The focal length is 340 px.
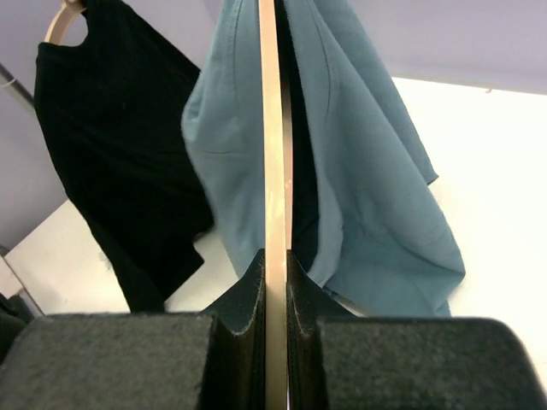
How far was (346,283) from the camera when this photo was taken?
0.38 m

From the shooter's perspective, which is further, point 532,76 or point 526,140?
point 532,76

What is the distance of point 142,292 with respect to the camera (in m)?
0.45

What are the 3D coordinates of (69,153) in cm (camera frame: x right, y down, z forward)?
(-22.3, -6.0, 35.2)

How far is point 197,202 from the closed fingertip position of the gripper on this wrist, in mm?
365

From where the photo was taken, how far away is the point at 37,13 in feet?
2.02

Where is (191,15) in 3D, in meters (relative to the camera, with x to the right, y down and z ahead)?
(-0.228, -0.497, 0.850)

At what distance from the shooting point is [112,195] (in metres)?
0.39

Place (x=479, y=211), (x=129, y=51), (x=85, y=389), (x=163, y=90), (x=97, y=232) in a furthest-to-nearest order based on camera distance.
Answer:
(x=163, y=90) → (x=129, y=51) → (x=479, y=211) → (x=97, y=232) → (x=85, y=389)

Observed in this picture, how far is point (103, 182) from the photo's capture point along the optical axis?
1.257 ft

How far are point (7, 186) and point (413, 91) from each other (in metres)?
0.81

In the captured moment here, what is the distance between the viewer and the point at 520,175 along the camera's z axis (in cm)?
44.0

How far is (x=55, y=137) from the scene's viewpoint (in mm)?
342

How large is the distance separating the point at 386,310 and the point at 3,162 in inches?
29.64

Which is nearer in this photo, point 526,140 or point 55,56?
point 55,56

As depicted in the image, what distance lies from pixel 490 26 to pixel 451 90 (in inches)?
4.08

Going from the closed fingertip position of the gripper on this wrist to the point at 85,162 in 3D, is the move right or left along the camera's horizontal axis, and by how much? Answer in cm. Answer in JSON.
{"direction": "left", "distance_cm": 21.2}

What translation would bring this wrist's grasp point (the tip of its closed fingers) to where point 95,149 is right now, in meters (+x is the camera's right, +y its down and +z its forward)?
(-0.205, -0.085, 0.223)

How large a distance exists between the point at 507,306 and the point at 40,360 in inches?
16.71

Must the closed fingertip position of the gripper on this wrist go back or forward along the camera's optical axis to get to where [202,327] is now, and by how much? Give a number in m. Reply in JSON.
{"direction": "back", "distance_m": 0.114}

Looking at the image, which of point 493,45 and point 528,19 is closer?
point 528,19

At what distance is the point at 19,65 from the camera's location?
0.62 metres

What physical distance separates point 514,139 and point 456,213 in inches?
6.12

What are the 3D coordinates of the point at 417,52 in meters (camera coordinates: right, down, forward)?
(0.256, -0.294, 0.621)

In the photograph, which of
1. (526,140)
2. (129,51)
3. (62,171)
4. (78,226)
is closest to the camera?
(62,171)

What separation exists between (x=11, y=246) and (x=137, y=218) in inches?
19.62

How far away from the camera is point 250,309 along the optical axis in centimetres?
8.4
